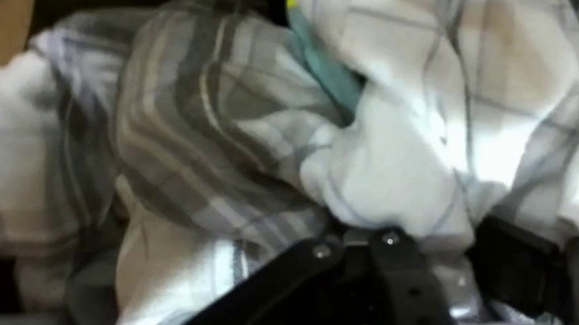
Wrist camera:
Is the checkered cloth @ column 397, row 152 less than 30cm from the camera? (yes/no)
Yes
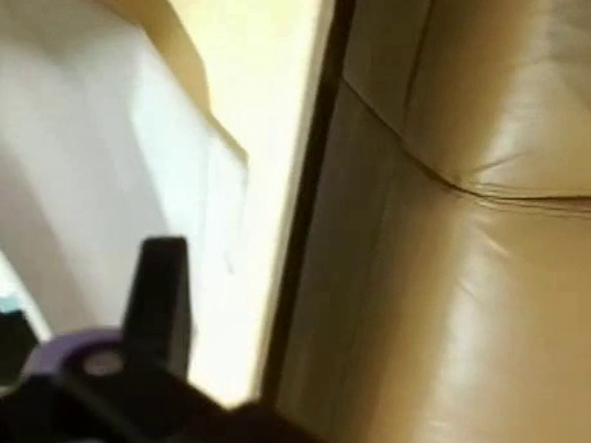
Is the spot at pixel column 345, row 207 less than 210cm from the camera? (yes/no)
Yes
